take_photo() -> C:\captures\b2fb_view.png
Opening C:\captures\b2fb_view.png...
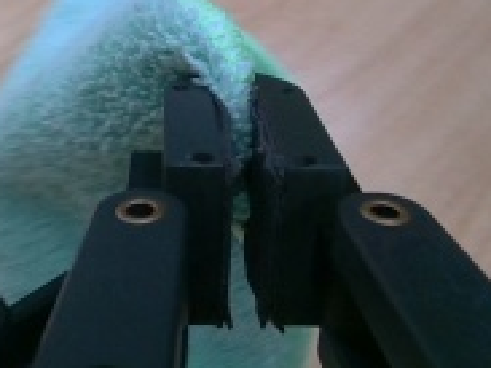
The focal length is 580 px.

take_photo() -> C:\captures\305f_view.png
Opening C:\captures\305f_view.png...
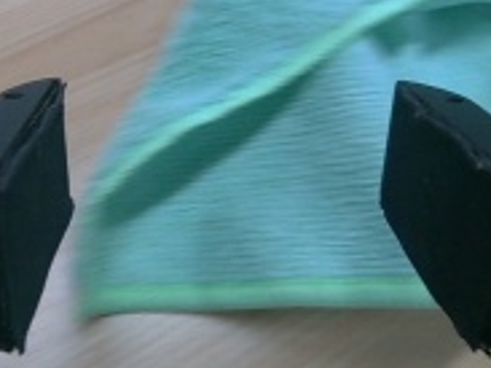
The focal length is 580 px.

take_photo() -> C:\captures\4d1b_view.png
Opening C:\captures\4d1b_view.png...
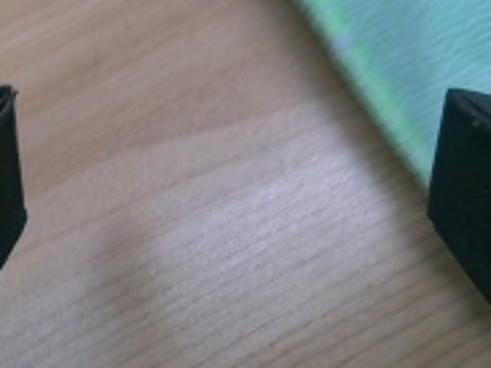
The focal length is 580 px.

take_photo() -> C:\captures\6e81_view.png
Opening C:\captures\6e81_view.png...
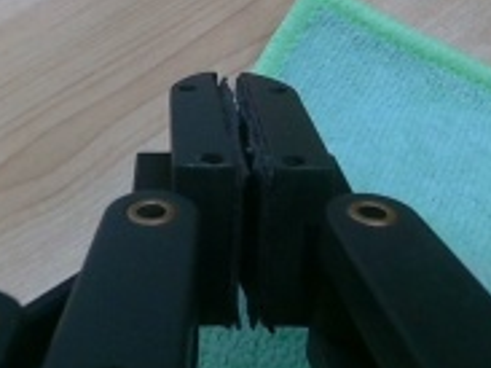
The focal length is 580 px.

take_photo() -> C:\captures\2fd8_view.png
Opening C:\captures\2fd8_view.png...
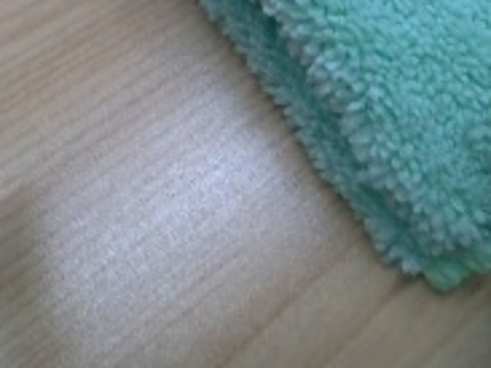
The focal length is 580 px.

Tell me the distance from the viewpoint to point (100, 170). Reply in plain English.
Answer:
The camera is 11 cm from point (100, 170).
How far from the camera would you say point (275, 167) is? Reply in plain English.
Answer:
Around 11 cm.
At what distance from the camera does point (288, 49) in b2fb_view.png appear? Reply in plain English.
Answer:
About 29 cm.
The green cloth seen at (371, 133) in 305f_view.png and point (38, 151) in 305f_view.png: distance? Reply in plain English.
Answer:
Approximately 9 cm.
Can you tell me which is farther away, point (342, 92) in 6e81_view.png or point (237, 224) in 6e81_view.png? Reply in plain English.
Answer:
Point (342, 92) in 6e81_view.png lies farther out.
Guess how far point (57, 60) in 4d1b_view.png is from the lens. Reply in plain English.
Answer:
The camera is 15 cm from point (57, 60) in 4d1b_view.png.
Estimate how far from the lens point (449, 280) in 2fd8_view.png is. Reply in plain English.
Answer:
11 cm or so.
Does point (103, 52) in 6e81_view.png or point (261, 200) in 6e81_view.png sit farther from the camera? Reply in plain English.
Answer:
I think point (103, 52) in 6e81_view.png.
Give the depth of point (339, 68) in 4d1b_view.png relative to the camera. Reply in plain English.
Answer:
About 14 cm from the camera.
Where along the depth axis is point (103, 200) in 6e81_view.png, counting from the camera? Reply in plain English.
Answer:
I'd say 16 cm.
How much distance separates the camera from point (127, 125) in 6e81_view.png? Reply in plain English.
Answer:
The camera is 17 cm from point (127, 125) in 6e81_view.png.
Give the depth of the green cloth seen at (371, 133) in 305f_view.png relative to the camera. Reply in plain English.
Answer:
Around 15 cm.
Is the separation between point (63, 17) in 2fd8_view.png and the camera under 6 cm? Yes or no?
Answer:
no
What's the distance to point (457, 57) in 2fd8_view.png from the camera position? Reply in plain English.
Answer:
10 cm from the camera.
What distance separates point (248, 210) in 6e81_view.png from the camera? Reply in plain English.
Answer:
It's about 9 cm away.
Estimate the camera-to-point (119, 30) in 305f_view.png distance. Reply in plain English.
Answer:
Approximately 19 cm.
